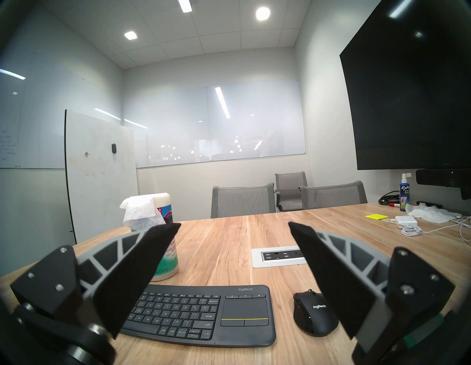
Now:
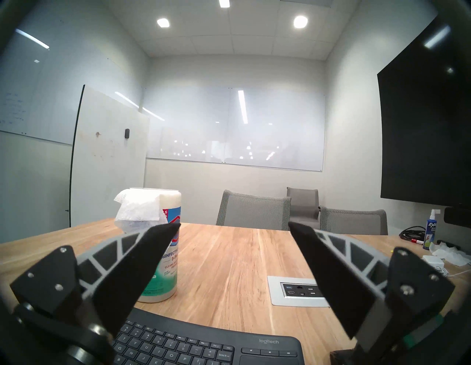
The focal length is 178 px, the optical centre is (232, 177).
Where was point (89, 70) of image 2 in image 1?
[67, 94]
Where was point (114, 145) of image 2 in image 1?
[103, 161]
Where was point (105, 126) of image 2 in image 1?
[92, 145]
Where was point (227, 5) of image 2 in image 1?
[190, 9]
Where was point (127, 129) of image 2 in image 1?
[114, 144]
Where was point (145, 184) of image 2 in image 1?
[140, 192]
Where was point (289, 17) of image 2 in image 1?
[251, 10]
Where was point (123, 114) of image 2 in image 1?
[106, 131]
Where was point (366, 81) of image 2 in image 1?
[333, 61]
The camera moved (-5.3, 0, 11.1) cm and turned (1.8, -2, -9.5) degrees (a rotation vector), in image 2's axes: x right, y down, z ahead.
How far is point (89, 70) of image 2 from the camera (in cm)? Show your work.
Match in image 1: (67, 94)
Lens distortion: too large to triangulate
Estimated depth ≈ 173.8 cm
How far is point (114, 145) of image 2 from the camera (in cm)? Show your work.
Match in image 1: (103, 161)
Lens distortion: too large to triangulate
Estimated depth ≈ 202.8 cm
